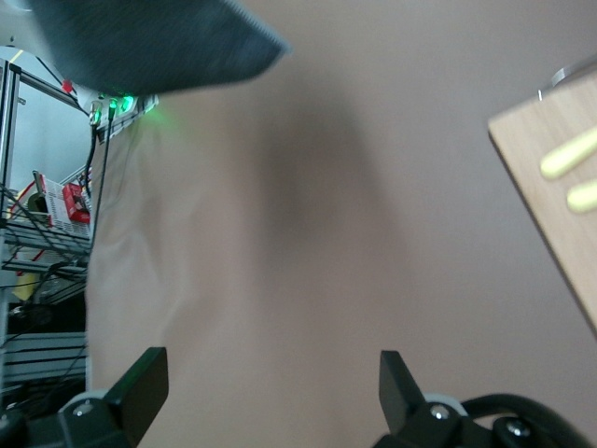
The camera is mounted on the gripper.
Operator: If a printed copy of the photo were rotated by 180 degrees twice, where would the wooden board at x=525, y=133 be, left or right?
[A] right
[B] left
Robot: A
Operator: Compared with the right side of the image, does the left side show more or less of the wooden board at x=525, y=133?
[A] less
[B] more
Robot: A
